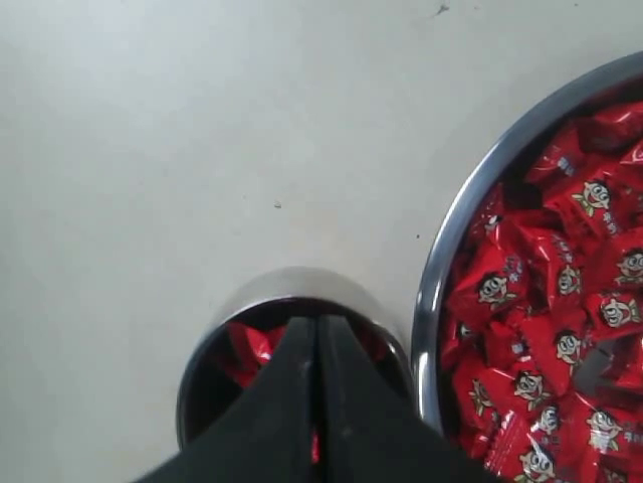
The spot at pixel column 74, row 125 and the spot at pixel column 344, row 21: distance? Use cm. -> 12.7 centimeters
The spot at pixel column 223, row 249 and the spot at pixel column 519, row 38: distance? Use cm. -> 16.0 centimeters
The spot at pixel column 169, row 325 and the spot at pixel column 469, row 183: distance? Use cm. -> 13.9 centimeters
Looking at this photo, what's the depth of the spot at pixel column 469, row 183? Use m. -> 0.182 meters
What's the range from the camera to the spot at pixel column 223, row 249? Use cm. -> 21.7 centimeters
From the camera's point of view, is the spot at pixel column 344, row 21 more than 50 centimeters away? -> no
